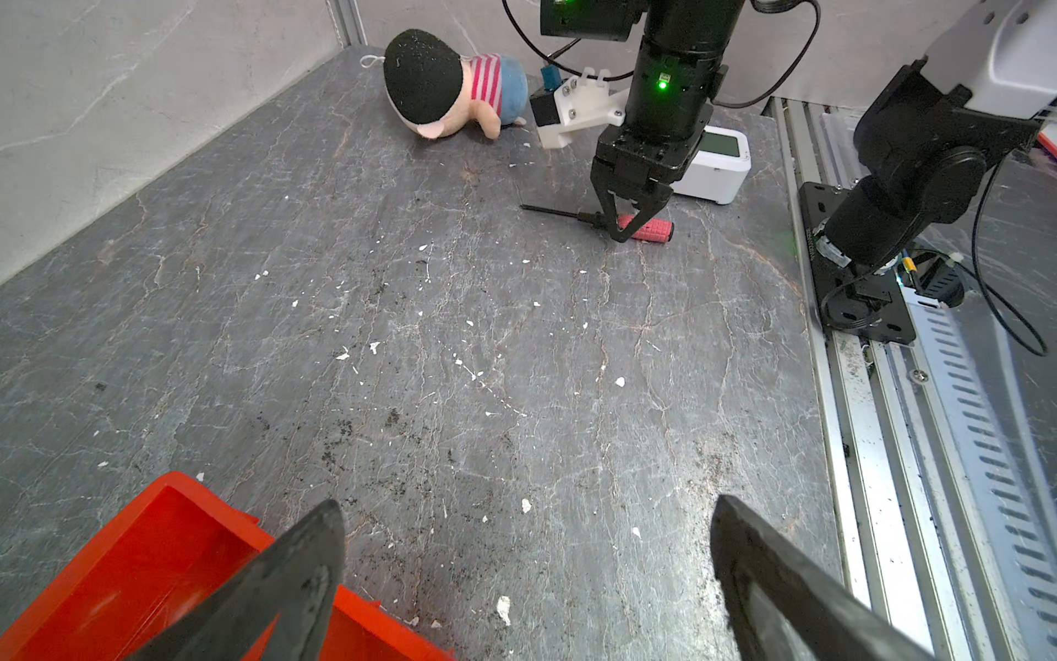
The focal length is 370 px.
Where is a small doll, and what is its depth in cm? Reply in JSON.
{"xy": [446, 90], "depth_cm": 43.7}
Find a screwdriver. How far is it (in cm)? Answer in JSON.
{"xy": [666, 228], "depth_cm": 36.8}
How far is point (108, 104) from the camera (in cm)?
40.5
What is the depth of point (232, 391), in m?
0.28
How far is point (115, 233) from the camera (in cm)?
38.5
